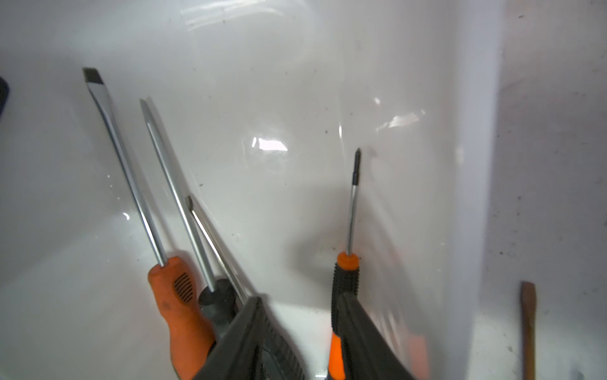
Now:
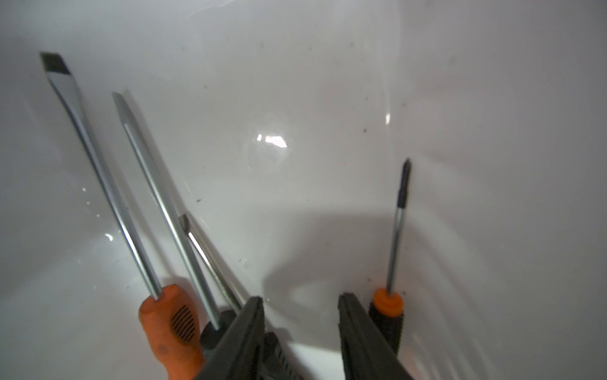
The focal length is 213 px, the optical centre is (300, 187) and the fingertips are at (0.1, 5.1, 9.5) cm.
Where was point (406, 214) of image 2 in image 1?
[359, 190]
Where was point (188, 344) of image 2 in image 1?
[187, 304]
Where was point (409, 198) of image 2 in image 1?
[360, 177]
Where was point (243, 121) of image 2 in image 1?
[238, 125]
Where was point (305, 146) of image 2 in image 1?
[284, 143]
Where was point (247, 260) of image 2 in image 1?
[239, 234]
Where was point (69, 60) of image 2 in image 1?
[103, 74]
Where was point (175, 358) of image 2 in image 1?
[176, 315]
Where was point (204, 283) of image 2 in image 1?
[204, 255]
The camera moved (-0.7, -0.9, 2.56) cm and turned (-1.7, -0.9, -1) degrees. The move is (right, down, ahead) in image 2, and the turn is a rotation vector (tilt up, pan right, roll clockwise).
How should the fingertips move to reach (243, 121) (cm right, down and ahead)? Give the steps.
Match in image 1: (238, 125)
Lens distortion: small
With the camera's turn undone = (238, 125) rotated by (1.7, 0.9, 1) degrees = (242, 117)
Disparity in y = 117 − 121 = -4 px, too small to triangulate
Depth by eye ≈ 8.2 cm
Right of the camera = (x − centre x) × depth ÷ focal length = (243 − 300) × 8.2 ÷ 213 = -2.2 cm
Down from the camera = (y − centre y) × depth ÷ focal length = (121 − 187) × 8.2 ÷ 213 = -2.5 cm
Offset = (right, down, depth) − fingertips = (-2.2, -2.5, 8.2) − (0.1, 5.1, 9.5) = (-2.3, -7.6, -1.3) cm
Between the fingers? no
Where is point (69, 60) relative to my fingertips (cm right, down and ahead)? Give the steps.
Match in image 1: (103, 74)
Lens distortion: small
With the camera's turn undone = (103, 74) rotated by (1.7, 0.9, 1) degrees = (108, 64)
Disparity in x = 108 − 69 = 39 px
Pixels from centre = 108 − 300 = -192 px
Depth = (focal length × move right − pixels from centre × move ahead) ÷ disparity = (213 × (-0.7) − (-192) × 2.56) ÷ 39 = (-149.1 − (-491.52)) ÷ 39 = 342.42 ÷ 39 = 8.8 cm
Right of the camera ≈ -9.6 cm
Down from the camera ≈ -4.9 cm
Offset = (right, down, depth) − fingertips = (-9.6, -4.9, 8.8) − (0.1, 5.1, 9.5) = (-9.7, -10.0, -0.7) cm
Between the fingers? no
